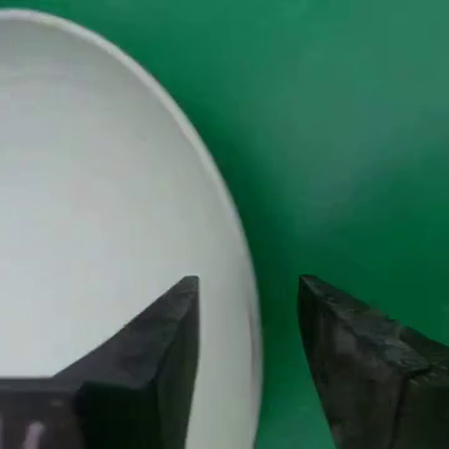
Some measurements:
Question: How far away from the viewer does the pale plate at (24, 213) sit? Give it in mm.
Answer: Seen from the camera, the pale plate at (24, 213) lies at a depth of 159 millimeters.

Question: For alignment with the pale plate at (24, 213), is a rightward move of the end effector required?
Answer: No

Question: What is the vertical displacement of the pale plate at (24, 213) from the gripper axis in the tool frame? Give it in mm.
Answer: According to the wrist camera, the pale plate at (24, 213) sits relative to the claw's center line at 6 millimeters up.

